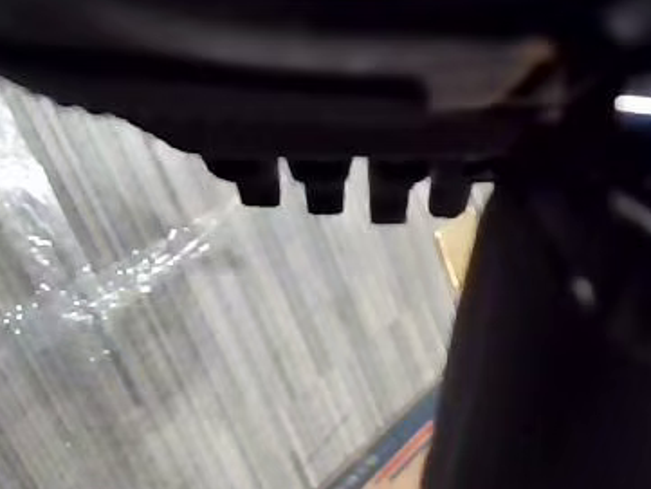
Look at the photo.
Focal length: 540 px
Can you estimate how far pixel <15, 320> is from pixel <224, 376>? (in cm) Format: JSON
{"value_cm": 25}

What's the straight distance from pixel <320, 464> over to pixel <204, 130>? (in cm) Format: JSON
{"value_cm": 79}

I'm trying to tell which is farther from the camera, pixel <320, 464> or pixel <174, 206>. Format: JSON
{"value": "pixel <320, 464>"}

If you measured straight from pixel <440, 262> to pixel <174, 206> with a ruler, what would you get? (in cm) Format: JSON
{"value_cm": 50}

How much extra distance from the camera does pixel <224, 376> have compared with pixel <9, 370>? (in cm) Format: JSON
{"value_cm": 14}

